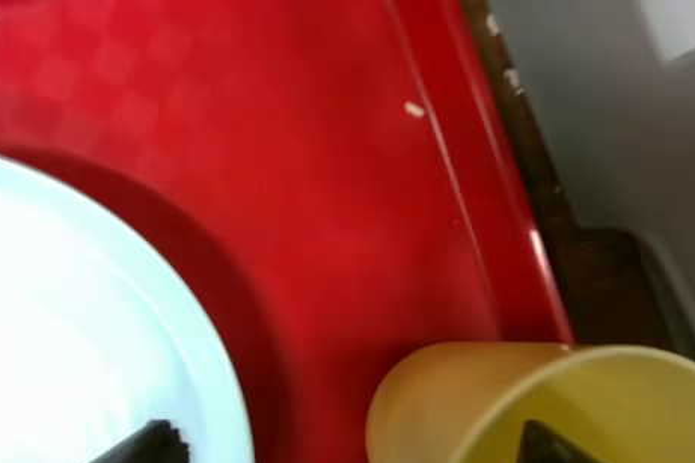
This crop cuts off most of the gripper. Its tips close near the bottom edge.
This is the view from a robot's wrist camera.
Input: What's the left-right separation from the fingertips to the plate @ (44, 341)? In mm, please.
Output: left: 91
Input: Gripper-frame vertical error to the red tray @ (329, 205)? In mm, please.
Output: up: 22
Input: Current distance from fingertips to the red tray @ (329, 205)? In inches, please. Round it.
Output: 3
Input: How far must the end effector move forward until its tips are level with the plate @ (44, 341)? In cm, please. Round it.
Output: 5
